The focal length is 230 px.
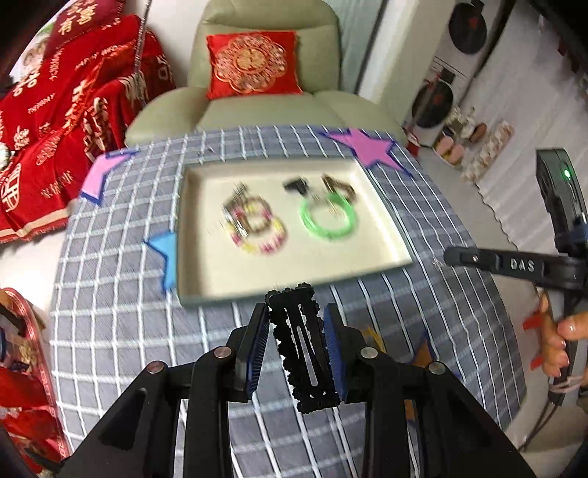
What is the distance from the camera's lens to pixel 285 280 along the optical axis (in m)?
0.262

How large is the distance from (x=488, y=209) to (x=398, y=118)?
1.352 metres

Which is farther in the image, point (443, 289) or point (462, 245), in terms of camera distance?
point (462, 245)

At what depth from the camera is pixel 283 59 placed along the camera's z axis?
2.367 ft

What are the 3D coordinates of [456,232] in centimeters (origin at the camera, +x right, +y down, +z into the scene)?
(32.4, -3.8, 37.6)

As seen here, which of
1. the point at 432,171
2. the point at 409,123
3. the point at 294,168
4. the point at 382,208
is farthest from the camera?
the point at 432,171

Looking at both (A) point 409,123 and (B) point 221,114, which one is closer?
(B) point 221,114

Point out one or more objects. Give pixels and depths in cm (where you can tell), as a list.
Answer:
- blue star (163,252): 25.5 cm
- black scalloped-edge metal hair clip (304,346): 11.3 cm
- pink-and-yellow beaded bracelet (263,239)
- small black hair clip (296,184): 33.2 cm
- bright green plastic bangle (328,217)
- pale green armchair (265,114): 66.3 cm

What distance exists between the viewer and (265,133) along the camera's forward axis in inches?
16.74

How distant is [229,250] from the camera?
0.880ft

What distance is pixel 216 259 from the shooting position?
260 mm

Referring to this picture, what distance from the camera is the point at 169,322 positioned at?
0.213m

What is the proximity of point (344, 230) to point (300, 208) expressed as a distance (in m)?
0.067

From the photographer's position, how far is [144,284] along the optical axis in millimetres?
228

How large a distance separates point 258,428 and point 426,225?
0.400 meters

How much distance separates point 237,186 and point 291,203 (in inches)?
3.46

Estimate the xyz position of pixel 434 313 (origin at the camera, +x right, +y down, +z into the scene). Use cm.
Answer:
(19.7, 8.8, 27.3)

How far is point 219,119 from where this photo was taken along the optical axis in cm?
62.5
